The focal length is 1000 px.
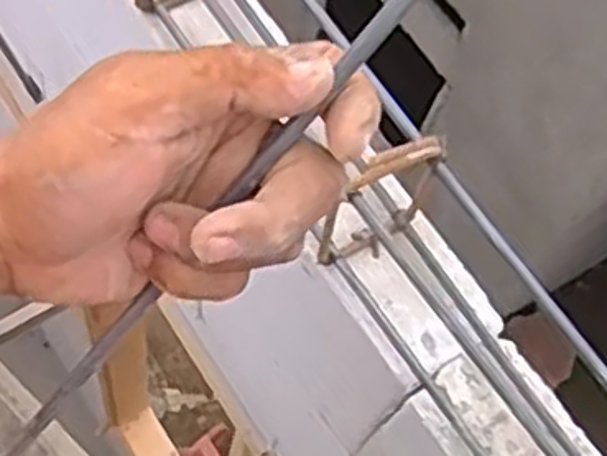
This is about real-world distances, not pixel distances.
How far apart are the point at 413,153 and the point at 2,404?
1.00 meters

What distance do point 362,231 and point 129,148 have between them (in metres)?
0.32

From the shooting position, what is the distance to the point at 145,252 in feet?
1.16

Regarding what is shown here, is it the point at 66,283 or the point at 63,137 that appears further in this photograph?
the point at 66,283

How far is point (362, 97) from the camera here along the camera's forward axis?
0.33 meters

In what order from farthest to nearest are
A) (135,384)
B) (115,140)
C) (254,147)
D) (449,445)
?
(135,384) → (449,445) → (254,147) → (115,140)

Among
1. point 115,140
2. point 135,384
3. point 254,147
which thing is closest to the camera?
point 115,140

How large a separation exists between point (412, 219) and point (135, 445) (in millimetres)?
2070

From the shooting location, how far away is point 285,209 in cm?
32.1

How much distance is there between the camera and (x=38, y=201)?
308mm

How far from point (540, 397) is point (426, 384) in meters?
0.07

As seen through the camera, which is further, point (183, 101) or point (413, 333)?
point (413, 333)

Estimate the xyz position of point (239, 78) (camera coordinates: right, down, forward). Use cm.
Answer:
(-2.0, -4.7, 31.1)

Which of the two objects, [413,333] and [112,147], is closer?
[112,147]

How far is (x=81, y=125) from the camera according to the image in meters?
0.30

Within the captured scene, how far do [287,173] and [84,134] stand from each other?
68 millimetres

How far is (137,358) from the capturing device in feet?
8.30

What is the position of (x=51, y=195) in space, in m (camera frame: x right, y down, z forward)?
(-0.078, -0.010, 0.306)

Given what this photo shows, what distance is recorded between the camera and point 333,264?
0.59m

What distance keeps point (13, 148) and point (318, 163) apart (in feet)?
0.33

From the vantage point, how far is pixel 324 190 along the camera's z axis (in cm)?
33.0

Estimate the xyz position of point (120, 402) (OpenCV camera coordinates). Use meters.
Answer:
(-0.466, 0.446, 2.543)

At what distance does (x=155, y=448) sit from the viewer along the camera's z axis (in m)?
2.52
